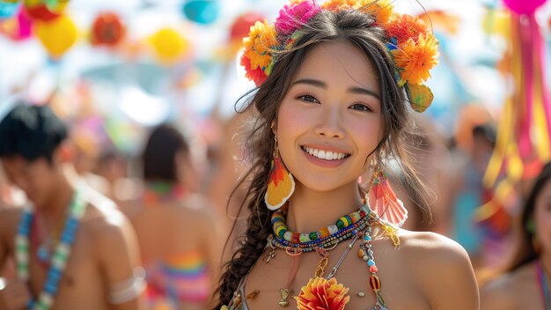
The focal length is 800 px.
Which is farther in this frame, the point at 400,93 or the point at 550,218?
the point at 550,218

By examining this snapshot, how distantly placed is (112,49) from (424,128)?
9.31 feet

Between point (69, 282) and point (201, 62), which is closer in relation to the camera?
point (69, 282)

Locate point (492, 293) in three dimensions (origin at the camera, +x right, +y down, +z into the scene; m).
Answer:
(0.90, 0.58, 3.33)

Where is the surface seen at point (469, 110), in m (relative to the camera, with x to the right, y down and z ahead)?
(1.83, -0.42, 7.57)

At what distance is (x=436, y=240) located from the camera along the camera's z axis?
2283 millimetres

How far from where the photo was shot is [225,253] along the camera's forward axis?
5.45 metres

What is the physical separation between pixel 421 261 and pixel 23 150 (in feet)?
7.63

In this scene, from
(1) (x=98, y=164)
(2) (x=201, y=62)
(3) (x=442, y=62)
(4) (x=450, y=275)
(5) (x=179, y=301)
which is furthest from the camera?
(2) (x=201, y=62)

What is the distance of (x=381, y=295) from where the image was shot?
2.25 meters

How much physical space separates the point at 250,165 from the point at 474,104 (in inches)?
201

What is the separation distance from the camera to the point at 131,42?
7.75 m

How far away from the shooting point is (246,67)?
2727 millimetres

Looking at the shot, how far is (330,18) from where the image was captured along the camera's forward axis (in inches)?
100

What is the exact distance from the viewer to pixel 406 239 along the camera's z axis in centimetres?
235

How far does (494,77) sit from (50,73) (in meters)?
4.30

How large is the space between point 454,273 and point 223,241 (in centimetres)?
407

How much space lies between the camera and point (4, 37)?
5113mm

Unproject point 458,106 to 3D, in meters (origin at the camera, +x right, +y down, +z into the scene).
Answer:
(1.77, -0.47, 7.79)

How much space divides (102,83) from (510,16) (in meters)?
9.65

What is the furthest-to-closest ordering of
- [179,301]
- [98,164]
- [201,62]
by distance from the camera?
[201,62], [98,164], [179,301]

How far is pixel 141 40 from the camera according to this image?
7695mm

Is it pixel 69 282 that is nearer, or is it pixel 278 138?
pixel 278 138
